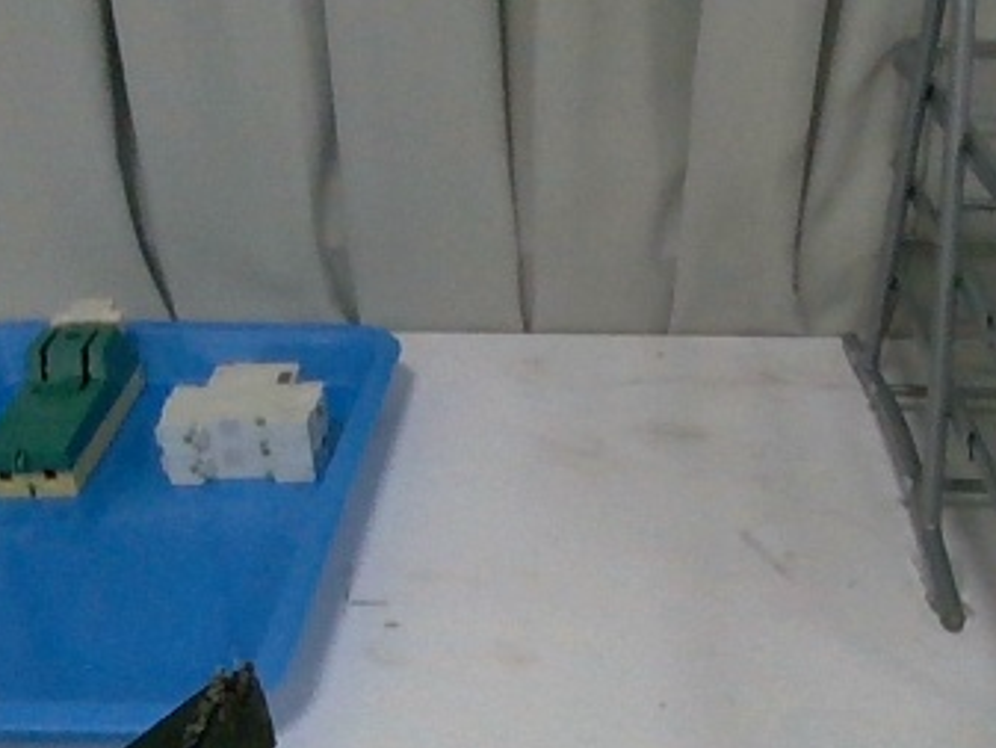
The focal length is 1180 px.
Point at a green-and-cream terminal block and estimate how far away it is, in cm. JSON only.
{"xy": [60, 421], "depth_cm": 59.3}
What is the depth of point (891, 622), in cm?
51.9
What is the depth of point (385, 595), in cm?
52.9
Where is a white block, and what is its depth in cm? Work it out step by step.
Position in the image: (240, 433)
Edge pixels: (158, 422), (326, 422)
Span in the image = 326 - 158 = 168 px
Real span ~ 8.2 cm
Depth = focal length * real span / span in the image = 1180 * 8.2 / 168 = 57.6 cm
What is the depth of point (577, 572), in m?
0.547
